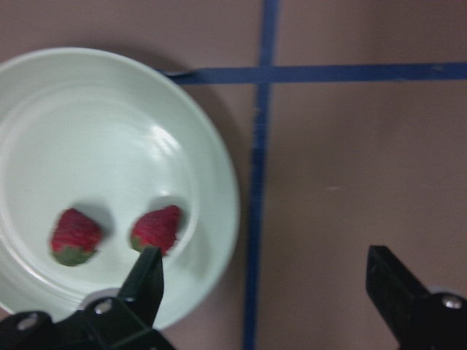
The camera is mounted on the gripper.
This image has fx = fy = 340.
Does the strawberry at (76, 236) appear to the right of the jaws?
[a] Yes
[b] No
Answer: [b] No
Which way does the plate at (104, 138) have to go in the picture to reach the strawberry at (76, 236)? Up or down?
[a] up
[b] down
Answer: [b] down
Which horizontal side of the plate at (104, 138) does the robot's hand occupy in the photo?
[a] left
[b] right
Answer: [b] right
